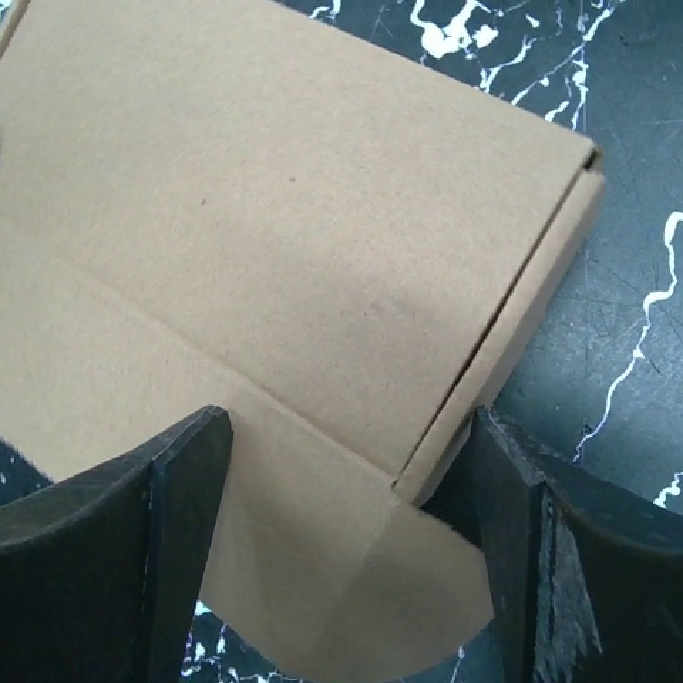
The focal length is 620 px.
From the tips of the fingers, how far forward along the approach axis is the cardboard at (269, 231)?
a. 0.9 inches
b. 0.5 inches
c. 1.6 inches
c
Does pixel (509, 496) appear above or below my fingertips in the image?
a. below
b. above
a
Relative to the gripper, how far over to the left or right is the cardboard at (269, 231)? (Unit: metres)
left by 0.019 metres
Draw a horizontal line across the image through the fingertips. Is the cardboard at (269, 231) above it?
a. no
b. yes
b
